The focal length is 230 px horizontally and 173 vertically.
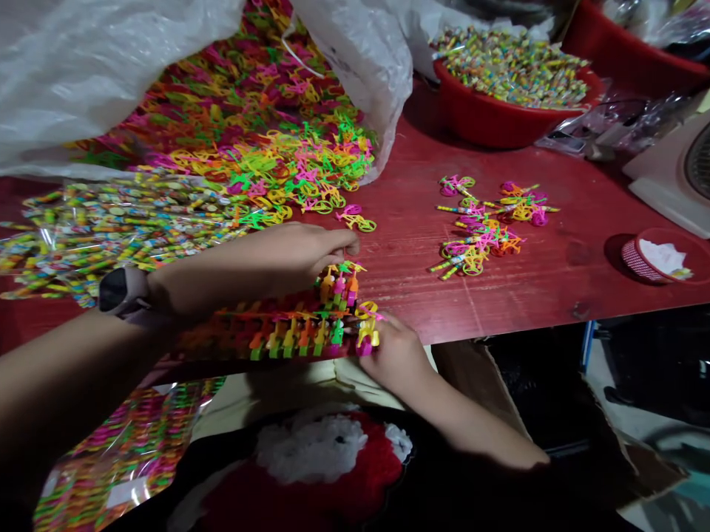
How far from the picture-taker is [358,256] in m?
0.38

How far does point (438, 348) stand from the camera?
814mm

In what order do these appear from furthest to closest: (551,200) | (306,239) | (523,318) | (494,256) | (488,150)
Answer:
(488,150) → (551,200) → (494,256) → (523,318) → (306,239)

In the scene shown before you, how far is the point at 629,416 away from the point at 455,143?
1.47 metres

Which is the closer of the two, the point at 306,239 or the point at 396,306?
the point at 306,239

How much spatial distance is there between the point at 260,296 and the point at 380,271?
0.684 feet

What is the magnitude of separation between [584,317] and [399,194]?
424 mm

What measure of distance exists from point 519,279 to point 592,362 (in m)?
1.05

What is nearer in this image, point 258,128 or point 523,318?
point 523,318

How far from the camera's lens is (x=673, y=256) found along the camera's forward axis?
0.35 m

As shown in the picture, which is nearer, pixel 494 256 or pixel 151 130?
pixel 494 256

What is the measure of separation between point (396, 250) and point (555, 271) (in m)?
0.29

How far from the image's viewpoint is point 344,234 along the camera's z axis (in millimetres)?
216

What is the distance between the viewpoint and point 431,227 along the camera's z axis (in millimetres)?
404

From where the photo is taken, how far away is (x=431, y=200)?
430 millimetres

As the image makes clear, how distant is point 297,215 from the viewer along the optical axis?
16.71 inches

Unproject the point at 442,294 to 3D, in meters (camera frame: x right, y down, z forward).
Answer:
(0.139, 0.060, 0.349)

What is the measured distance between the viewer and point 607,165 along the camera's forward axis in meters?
0.47

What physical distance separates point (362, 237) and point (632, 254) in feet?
1.63

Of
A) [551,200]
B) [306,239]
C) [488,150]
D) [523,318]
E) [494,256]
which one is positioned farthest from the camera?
[488,150]

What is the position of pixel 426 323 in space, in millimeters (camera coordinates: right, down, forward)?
(107, 112, 330)

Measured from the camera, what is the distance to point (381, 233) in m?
0.40

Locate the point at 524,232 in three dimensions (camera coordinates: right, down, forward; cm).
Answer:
(32.4, -8.6, 39.7)
